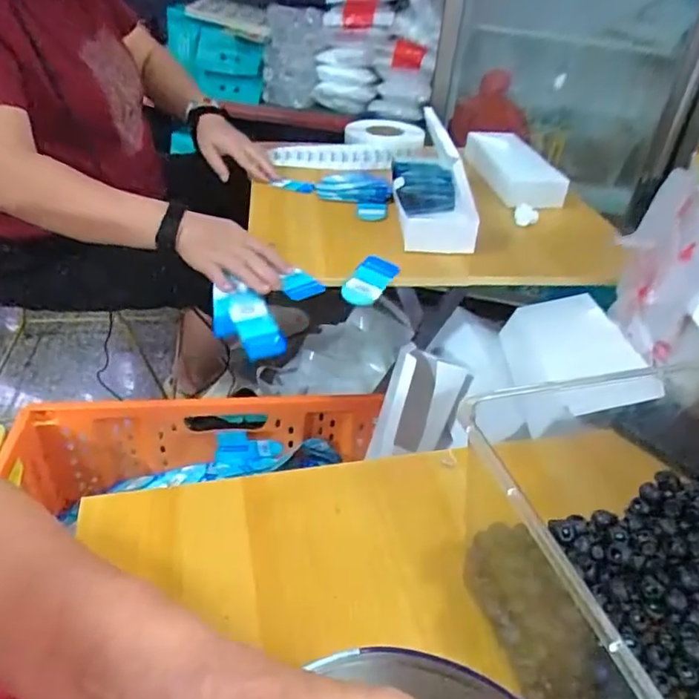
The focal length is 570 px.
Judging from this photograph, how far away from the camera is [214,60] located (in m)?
1.70

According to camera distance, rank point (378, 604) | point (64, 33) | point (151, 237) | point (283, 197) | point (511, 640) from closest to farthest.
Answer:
point (511, 640)
point (378, 604)
point (151, 237)
point (64, 33)
point (283, 197)

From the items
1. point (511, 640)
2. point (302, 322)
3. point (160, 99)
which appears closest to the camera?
point (511, 640)

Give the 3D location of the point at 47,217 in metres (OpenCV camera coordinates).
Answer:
(-0.379, -0.166, 0.717)

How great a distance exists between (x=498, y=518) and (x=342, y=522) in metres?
0.12

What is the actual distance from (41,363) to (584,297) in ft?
4.01

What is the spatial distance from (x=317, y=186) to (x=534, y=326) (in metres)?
0.44

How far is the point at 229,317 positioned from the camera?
702 millimetres

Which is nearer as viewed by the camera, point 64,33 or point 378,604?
point 378,604

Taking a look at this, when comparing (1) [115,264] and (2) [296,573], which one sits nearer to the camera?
(2) [296,573]

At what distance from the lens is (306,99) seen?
1.55 meters

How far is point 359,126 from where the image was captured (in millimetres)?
1121

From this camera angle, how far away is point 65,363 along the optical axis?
1.37 meters

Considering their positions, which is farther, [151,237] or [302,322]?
[302,322]

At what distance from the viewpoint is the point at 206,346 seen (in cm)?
117.5

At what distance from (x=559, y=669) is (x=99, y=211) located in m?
0.69

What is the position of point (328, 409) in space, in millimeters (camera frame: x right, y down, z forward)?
(-34, 97, 916)

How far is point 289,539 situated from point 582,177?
1.49 m

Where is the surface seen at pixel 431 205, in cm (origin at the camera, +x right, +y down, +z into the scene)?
(13.4, -23.5, 93.5)

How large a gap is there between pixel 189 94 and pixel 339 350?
59.5 centimetres

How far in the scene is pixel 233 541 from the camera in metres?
0.43

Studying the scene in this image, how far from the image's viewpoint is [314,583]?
0.41 metres

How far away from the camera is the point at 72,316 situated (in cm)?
143.9
